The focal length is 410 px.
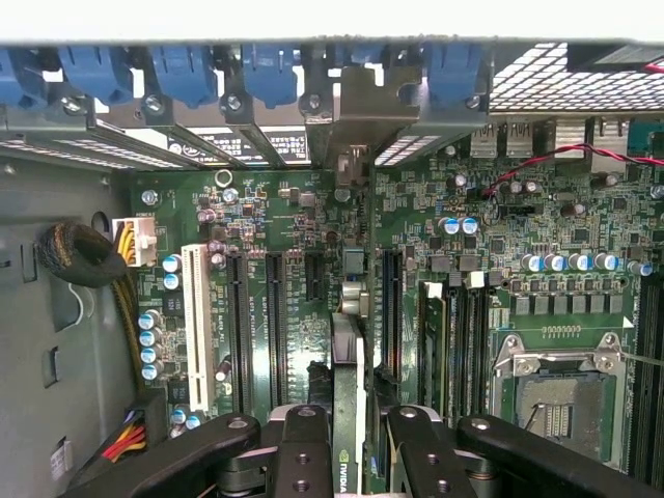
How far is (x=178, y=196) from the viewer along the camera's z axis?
8.34 inches

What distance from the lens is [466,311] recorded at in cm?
22.1

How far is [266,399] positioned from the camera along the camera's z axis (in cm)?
22.3

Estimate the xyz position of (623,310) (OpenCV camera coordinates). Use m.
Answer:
(0.163, 0.032, 0.225)

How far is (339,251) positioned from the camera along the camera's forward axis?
217 millimetres

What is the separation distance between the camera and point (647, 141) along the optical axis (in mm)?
211

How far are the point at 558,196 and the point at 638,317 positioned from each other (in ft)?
0.275

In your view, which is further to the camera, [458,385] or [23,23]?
[458,385]

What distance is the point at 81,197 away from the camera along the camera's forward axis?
17.9cm

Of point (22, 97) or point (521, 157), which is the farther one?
point (521, 157)

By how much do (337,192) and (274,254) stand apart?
1.83 inches

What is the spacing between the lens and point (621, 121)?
0.603 feet

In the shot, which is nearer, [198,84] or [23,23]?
[23,23]

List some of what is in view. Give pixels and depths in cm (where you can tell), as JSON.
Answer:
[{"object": "gpu", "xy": [351, 341]}, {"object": "green motherboard", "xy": [540, 238], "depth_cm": 21.9}]

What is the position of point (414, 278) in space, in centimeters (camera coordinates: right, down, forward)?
(4.5, 1.3, 22.0)

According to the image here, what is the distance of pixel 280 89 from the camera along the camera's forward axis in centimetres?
9.3

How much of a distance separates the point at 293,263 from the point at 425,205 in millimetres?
77

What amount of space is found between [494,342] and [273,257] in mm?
130
